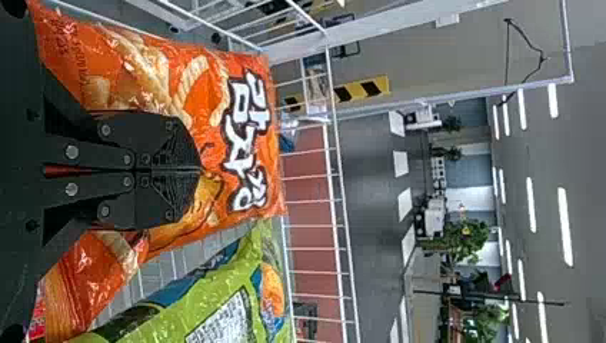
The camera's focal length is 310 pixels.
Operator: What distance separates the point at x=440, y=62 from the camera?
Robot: Approx. 1.79 meters
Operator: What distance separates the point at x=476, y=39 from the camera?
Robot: Approx. 1.70 meters
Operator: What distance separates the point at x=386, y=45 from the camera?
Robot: Approx. 1.91 meters
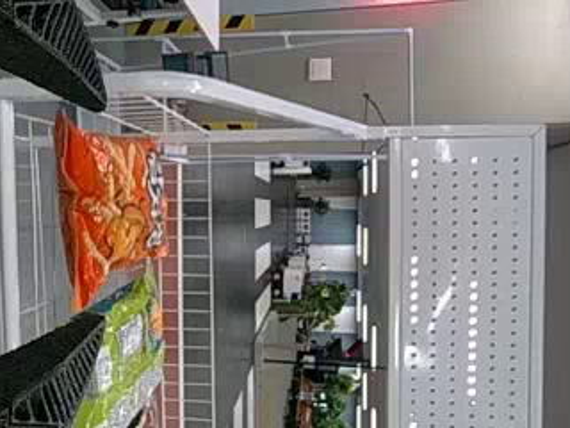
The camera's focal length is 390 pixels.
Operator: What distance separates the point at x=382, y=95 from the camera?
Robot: Approx. 2.14 meters
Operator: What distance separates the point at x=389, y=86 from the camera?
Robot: Approx. 2.12 meters
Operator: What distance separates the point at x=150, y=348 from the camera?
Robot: Approx. 0.45 meters
